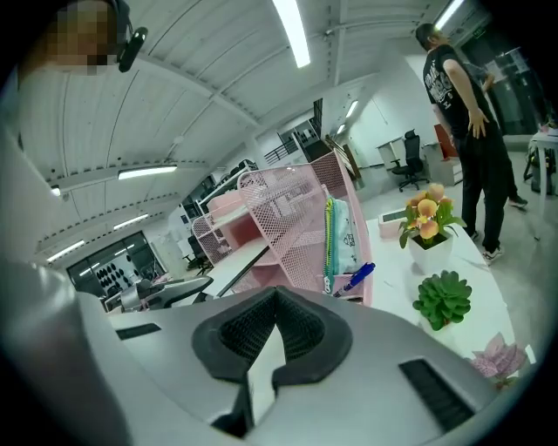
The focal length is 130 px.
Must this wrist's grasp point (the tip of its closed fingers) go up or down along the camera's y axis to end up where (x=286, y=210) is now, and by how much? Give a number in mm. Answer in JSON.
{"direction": "up", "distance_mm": 69}

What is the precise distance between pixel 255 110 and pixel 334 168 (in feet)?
10.032

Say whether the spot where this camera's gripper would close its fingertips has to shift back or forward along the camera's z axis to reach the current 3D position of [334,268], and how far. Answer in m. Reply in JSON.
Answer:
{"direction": "forward", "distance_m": 0.096}

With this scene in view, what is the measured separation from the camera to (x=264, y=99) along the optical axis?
2120mm

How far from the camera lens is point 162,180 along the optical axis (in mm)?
2866

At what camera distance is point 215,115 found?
1.954 m

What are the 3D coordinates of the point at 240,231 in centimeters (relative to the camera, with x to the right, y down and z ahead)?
(-11.9, 3.6, 41.1)

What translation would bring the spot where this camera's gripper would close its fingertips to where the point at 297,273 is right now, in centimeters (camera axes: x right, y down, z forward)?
(3.7, 2.7, 8.1)

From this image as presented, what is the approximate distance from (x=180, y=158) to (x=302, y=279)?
370.1cm

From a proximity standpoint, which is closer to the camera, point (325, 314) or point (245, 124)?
point (325, 314)

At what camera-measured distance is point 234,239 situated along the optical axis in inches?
15.74

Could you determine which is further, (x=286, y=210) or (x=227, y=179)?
(x=227, y=179)

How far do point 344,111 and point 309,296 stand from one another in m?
5.452

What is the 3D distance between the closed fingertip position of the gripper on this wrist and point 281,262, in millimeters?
65

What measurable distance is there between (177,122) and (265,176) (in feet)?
8.718

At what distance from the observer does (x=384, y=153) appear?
9.148 feet

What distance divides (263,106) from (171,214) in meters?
4.874

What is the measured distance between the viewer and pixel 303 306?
0.246ft

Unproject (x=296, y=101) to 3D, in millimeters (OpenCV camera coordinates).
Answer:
(421, -2672, 2357)

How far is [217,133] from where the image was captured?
2523mm

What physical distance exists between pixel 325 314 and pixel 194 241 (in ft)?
14.323

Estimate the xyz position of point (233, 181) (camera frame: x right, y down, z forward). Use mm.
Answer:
(-1104, -960, 3135)

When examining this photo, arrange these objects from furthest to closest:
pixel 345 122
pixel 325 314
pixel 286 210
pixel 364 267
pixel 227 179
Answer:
pixel 345 122, pixel 227 179, pixel 286 210, pixel 364 267, pixel 325 314

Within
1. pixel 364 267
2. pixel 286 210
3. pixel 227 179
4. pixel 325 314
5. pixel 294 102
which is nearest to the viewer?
pixel 325 314

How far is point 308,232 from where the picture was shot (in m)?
0.240

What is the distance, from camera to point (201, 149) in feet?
9.083

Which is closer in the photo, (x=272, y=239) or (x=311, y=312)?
(x=311, y=312)
